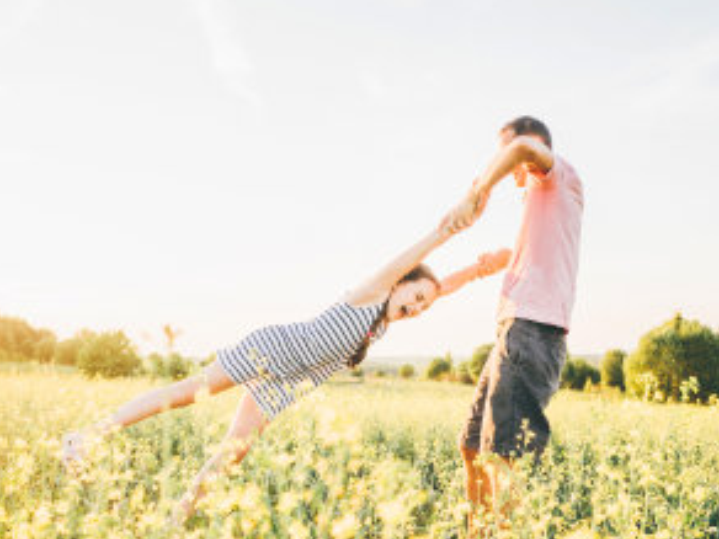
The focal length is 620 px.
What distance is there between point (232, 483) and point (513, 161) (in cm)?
231

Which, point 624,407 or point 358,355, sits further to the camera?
point 624,407

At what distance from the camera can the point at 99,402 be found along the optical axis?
5.17 m

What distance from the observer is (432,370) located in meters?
66.8

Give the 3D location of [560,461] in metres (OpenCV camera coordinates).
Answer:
(1.76, 1.72, 5.67)

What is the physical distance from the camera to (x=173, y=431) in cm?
580

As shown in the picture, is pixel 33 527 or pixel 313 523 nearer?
pixel 33 527

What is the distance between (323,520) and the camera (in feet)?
6.84

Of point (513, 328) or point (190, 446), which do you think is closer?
point (513, 328)

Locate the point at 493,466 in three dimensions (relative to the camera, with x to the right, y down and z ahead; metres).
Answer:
(0.70, 1.06, 3.38)

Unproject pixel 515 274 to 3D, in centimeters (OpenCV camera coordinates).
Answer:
(98, 4, 401)

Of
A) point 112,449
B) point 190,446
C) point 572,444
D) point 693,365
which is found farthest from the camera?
point 693,365

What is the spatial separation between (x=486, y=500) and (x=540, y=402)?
27.1 inches

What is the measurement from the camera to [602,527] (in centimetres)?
375

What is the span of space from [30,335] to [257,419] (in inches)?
1349

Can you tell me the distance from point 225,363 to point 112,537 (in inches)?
63.6

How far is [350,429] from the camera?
82.6 inches

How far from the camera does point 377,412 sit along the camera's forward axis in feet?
27.3

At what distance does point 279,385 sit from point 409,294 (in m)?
1.01

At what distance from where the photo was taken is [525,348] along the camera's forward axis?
3.81 meters

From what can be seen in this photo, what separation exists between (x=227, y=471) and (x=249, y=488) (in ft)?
3.74

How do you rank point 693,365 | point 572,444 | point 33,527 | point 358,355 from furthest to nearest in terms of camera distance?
point 693,365 → point 572,444 → point 358,355 → point 33,527

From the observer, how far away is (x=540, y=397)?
3.78 metres
